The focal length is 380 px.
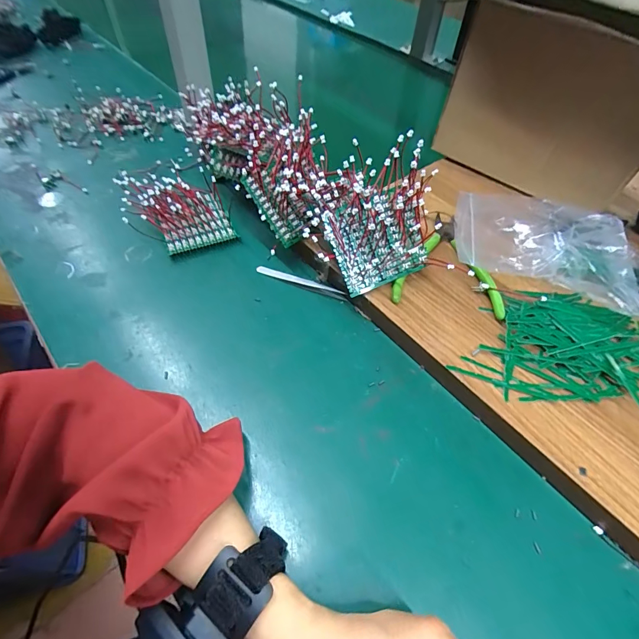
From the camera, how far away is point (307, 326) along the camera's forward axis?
377 millimetres

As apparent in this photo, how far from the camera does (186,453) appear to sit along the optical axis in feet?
0.77

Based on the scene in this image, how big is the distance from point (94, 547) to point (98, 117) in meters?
0.92

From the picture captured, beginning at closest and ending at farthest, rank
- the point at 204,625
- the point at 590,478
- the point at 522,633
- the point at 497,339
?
the point at 204,625
the point at 522,633
the point at 590,478
the point at 497,339

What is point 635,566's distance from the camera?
262 mm

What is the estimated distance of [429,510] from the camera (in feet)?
0.93

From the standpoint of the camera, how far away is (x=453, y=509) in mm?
283

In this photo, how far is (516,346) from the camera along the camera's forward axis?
334mm

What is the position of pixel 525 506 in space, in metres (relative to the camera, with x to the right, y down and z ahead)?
(0.156, 0.141, 0.284)

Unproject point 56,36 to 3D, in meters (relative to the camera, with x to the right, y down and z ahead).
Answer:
(-0.491, -0.528, 0.703)

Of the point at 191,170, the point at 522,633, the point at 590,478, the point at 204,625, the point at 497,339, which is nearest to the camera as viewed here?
the point at 204,625

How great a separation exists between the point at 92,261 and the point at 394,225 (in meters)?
0.34

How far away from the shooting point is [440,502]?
0.937ft

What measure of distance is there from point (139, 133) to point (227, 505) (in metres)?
0.58

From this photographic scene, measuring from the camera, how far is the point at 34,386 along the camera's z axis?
0.24 m

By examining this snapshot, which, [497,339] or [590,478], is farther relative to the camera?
[497,339]

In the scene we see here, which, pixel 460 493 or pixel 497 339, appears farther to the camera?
pixel 497 339

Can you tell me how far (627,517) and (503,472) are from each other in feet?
0.26

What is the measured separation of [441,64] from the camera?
80.4cm

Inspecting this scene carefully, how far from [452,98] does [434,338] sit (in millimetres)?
336

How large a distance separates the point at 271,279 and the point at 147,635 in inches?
12.05

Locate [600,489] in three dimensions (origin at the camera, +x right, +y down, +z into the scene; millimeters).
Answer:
(201, 121, 268)

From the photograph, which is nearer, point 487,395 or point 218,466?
point 218,466
